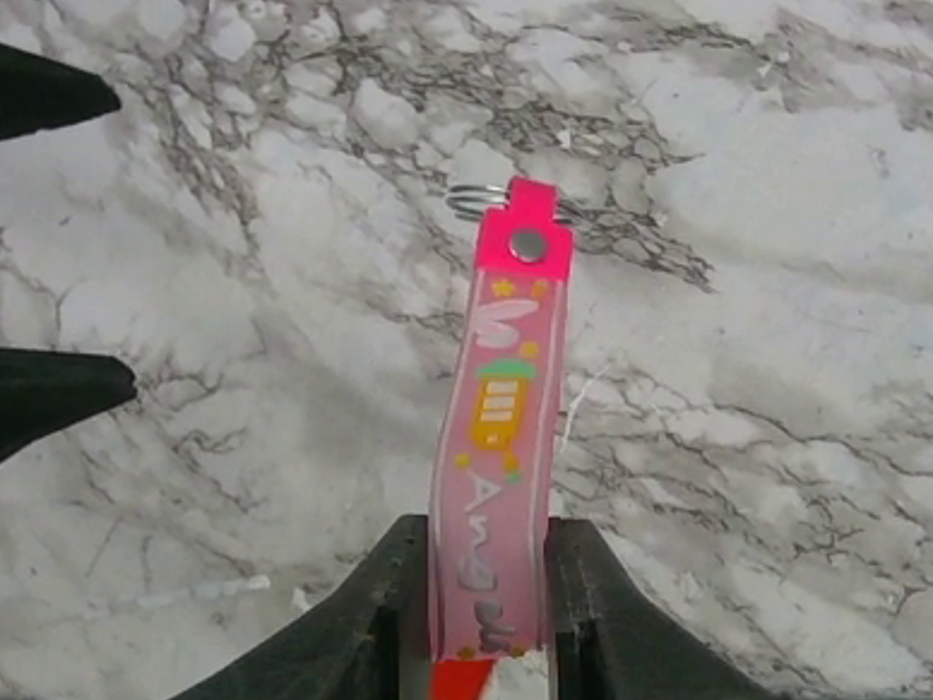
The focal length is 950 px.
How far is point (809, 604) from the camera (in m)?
0.350
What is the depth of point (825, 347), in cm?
36.4
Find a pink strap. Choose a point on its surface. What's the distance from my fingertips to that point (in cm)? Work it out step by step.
Where the fingertips would meet: pixel (492, 532), depth ≈ 14.9 cm
Pink strap: pixel (491, 484), depth ≈ 13.9 cm
Forward = object depth - fingertip depth = 13.9 - 14.9 = -1.0 cm
Right of the fingertips ≈ 0.0 cm
Down from the fingertips ≈ -0.8 cm
Total distance = √(forward² + right² + down²) = √((-1.0)² + 0.0² + (-0.8)²) = 1.3 cm
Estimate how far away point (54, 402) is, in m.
0.217
